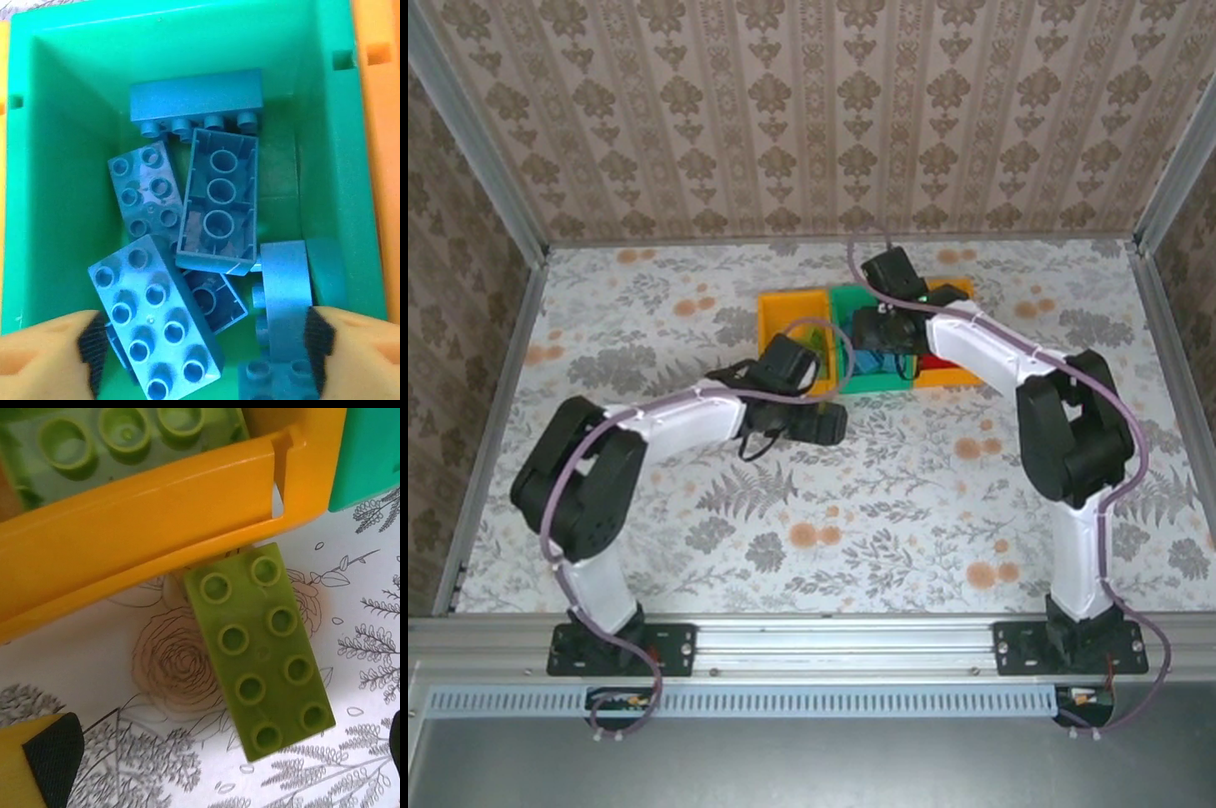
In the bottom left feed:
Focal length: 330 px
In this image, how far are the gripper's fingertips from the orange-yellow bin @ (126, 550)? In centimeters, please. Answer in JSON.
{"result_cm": 6}

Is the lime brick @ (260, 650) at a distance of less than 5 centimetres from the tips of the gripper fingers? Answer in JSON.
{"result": true}

